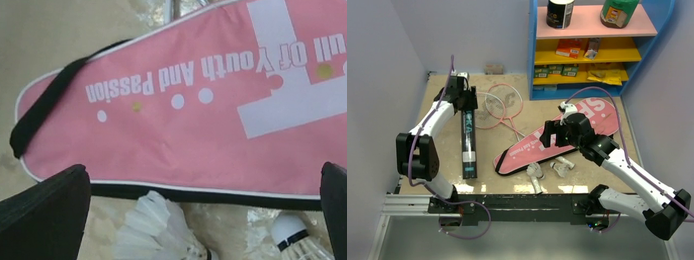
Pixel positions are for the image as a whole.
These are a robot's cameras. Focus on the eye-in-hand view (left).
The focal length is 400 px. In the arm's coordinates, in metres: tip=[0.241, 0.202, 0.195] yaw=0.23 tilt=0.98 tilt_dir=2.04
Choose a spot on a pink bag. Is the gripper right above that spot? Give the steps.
Pink bag: pixel (300, 78)
Spot straight below the gripper: (271, 162)
Offset right in the image ≈ 0.022 m
Offset up in the image ≈ 0.059 m
Image right, in the arm's axes = (cos(yaw), sin(yaw)) = (cos(0.23), sin(0.23)) = (0.974, 0.228)
Image up, in the arm's axes = (-sin(yaw), cos(yaw)) = (-0.228, 0.974)
Move = offset right × image right + offset up × image up = 0.022 × (0.974, 0.228) + 0.059 × (-0.228, 0.974) = (0.008, 0.062) m
Target = tip + move = (0.241, 0.202) + (0.008, 0.062) = (0.249, 0.264) m
Length of the move = √(0.008² + 0.062²) = 0.063 m
Lined up (within 0.02 m)? 0.063 ≥ 0.02, so no
